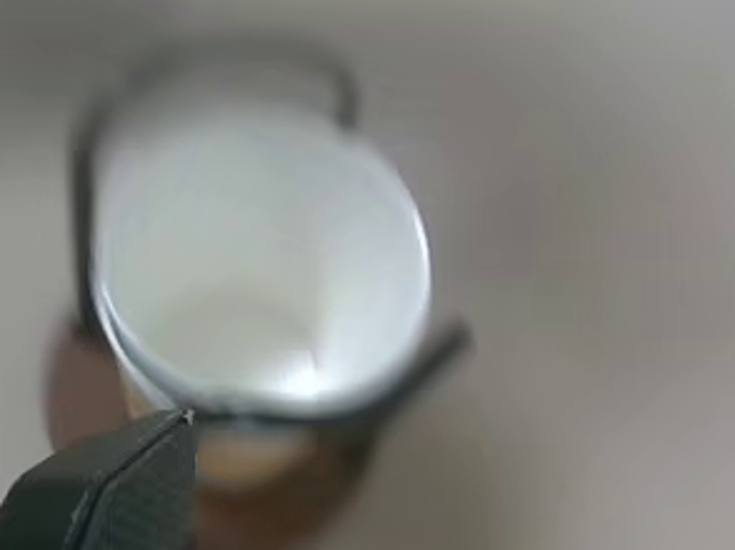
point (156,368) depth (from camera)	9.5 inches
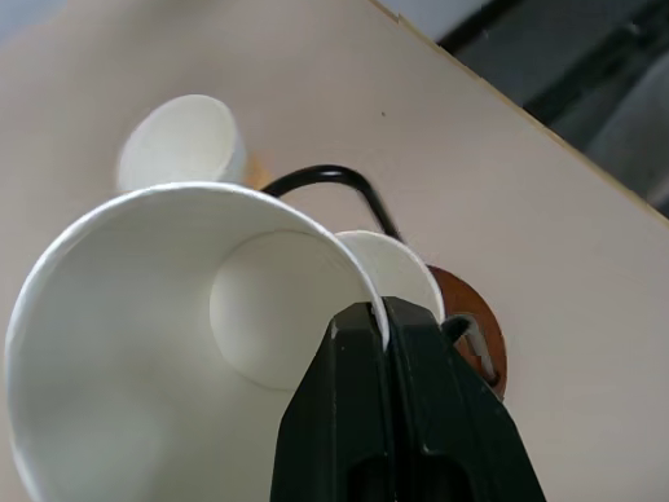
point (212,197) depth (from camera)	3.4 inches
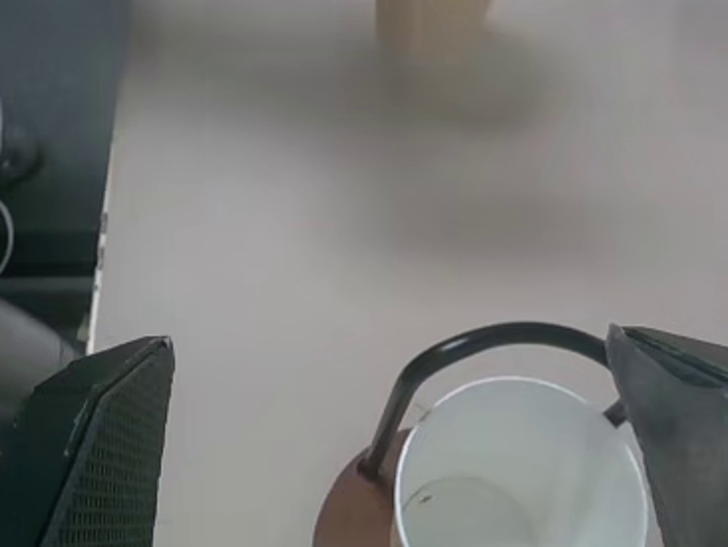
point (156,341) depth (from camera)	3.8 inches
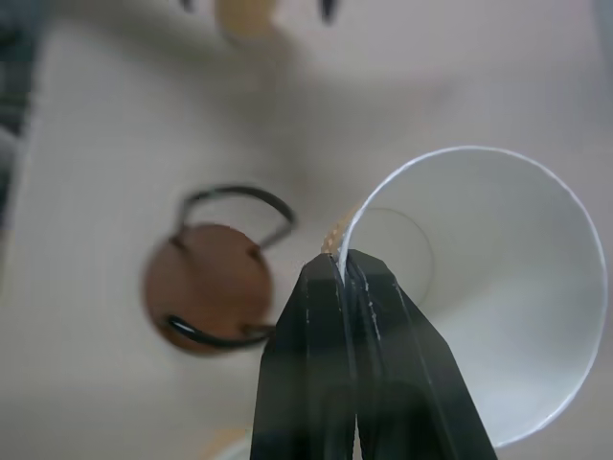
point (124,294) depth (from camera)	11.3 inches
